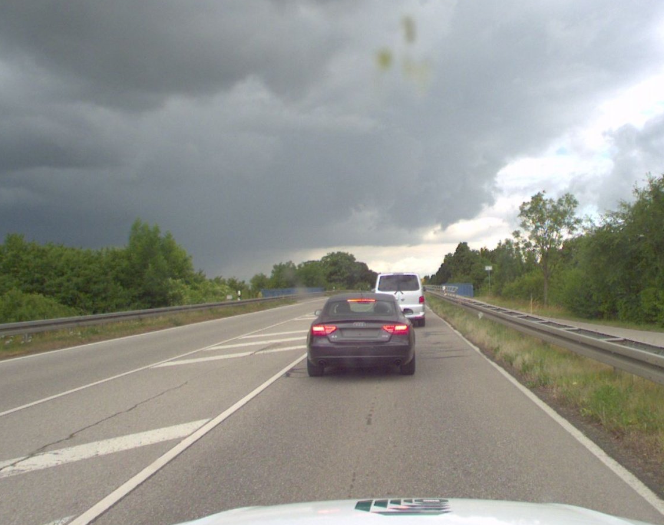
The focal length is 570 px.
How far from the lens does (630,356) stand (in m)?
6.08

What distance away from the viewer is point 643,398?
5.78m

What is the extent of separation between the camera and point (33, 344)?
51.2 feet

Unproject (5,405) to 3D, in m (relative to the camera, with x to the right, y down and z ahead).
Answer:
(-4.34, 1.91, 8.18)

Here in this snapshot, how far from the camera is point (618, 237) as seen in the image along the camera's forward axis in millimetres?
18656

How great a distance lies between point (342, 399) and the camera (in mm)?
7774

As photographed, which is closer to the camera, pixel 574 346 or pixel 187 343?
pixel 574 346

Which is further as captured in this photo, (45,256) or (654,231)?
(45,256)

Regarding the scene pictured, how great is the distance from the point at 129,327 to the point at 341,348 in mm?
14284

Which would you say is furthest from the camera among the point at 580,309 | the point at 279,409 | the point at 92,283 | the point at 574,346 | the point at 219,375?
the point at 92,283

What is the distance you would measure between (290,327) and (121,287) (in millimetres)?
11579

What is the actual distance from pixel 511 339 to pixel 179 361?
23.8ft

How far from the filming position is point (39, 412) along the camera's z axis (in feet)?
24.9

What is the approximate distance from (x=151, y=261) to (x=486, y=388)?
25.9 meters

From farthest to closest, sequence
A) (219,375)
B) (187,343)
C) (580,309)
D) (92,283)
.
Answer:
(92,283) > (580,309) > (187,343) > (219,375)

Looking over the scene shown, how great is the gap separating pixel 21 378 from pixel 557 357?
9318mm

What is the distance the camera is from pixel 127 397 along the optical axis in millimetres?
8427

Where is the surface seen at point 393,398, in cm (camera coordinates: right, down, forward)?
(87, 182, 765)

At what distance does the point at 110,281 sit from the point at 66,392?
21542 mm

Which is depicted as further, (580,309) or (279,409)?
(580,309)

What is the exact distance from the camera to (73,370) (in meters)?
11.5

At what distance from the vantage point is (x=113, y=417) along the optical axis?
7114mm

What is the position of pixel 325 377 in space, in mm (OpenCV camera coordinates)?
(-62, 1895, 9508)
